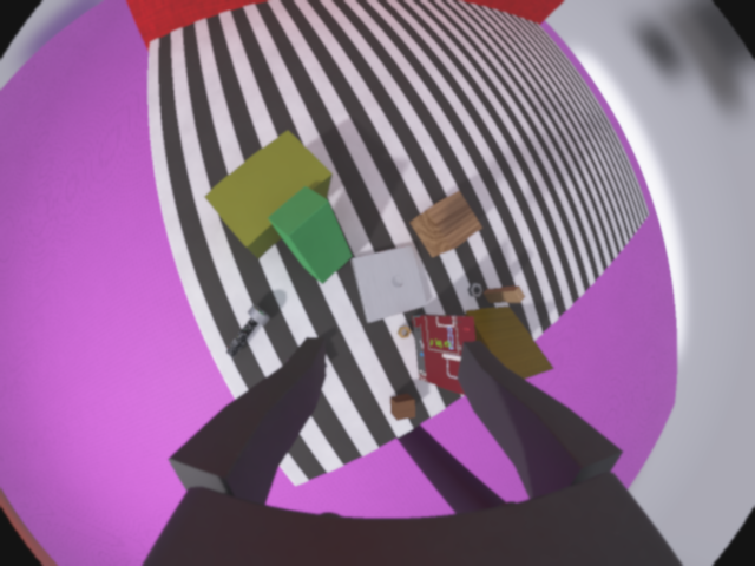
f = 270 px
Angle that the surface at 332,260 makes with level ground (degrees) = 58°
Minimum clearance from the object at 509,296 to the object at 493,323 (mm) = 6 mm
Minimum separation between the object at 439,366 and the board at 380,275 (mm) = 8 mm
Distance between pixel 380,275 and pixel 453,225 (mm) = 96 mm
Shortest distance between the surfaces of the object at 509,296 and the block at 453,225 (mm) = 78 mm
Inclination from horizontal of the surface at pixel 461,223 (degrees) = 0°
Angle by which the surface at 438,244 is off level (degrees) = 90°
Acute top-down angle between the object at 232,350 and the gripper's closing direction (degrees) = 54°
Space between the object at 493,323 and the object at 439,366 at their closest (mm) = 51 mm
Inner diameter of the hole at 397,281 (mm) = 14 mm
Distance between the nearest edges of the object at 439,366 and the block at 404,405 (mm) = 22 mm
